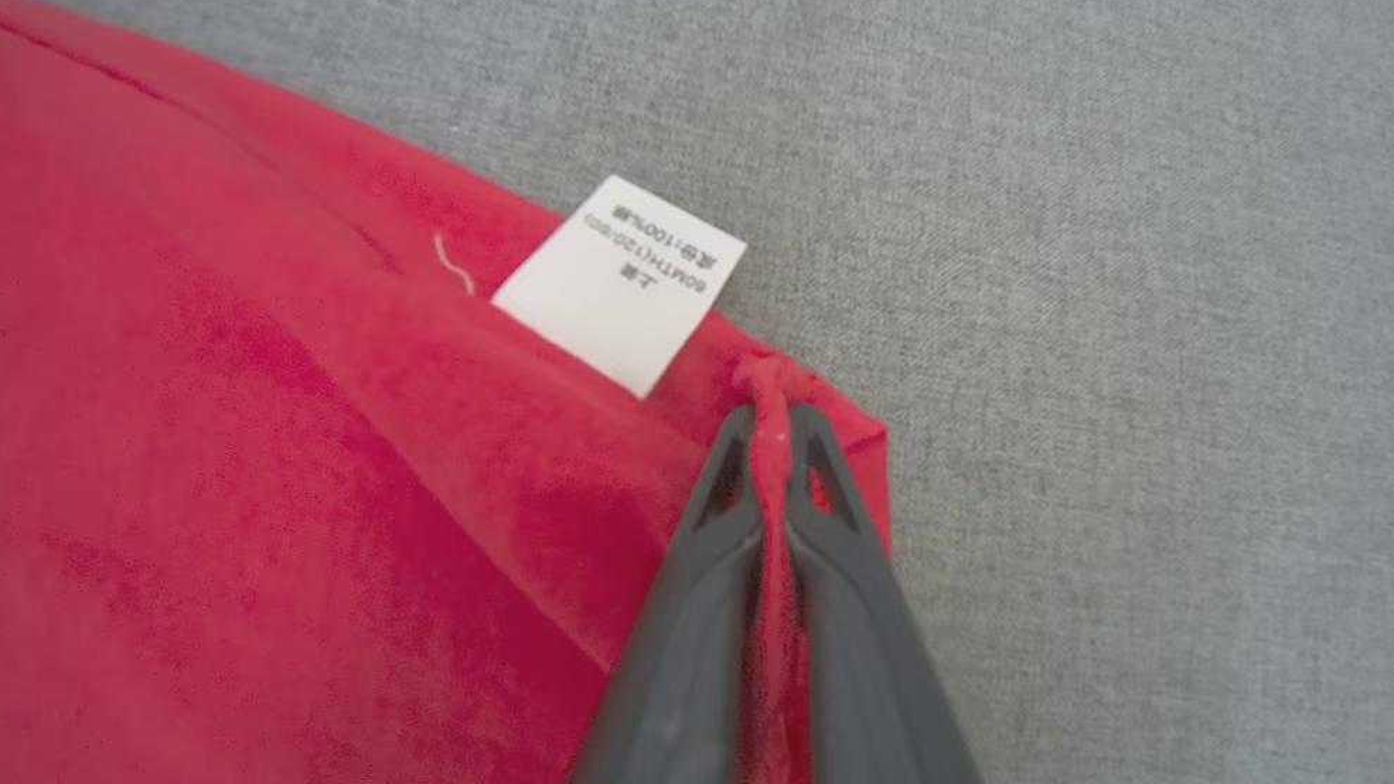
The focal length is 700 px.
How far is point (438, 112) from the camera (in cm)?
11.6
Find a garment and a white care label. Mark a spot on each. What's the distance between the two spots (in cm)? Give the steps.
Garment: at (289, 507), depth ≈ 9.5 cm
White care label: at (616, 285), depth ≈ 10.9 cm
Difference across the image ≈ 5.3 cm
Depth difference = 10.9 - 9.5 = 1.4 cm
Straight-line distance = sqrt(difference across the image^2 + depth difference^2) = sqrt(5.3^2 + 1.4^2) = 5.5 cm
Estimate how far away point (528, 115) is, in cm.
11.9
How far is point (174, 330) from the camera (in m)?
0.097
